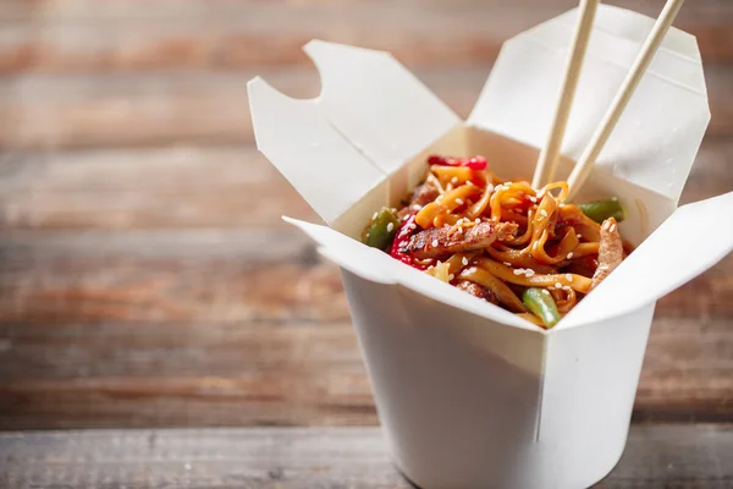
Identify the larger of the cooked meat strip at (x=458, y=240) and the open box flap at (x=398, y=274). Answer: open box flap
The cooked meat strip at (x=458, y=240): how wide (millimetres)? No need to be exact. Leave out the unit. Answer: 10
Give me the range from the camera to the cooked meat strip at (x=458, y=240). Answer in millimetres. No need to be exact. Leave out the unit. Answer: 547
